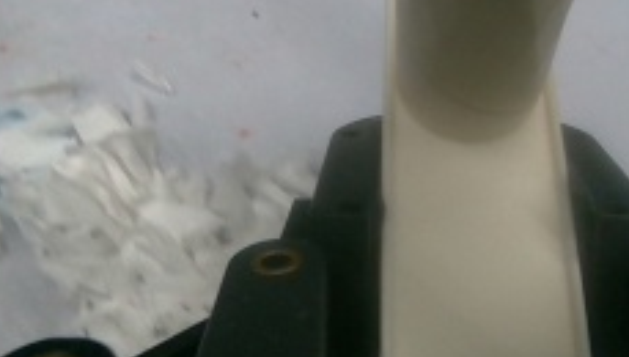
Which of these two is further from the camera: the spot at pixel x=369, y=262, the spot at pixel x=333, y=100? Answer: spot at pixel x=333, y=100
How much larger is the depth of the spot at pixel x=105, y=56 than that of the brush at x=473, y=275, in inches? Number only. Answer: 6.6
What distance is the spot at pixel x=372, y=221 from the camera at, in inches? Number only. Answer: 3.2
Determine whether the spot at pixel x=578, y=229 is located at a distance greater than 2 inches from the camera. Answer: yes
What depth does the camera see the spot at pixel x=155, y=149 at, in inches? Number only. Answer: 8.7
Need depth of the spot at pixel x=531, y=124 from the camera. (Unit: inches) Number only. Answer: 3.5
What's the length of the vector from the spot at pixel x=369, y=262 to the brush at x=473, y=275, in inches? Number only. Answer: 0.6
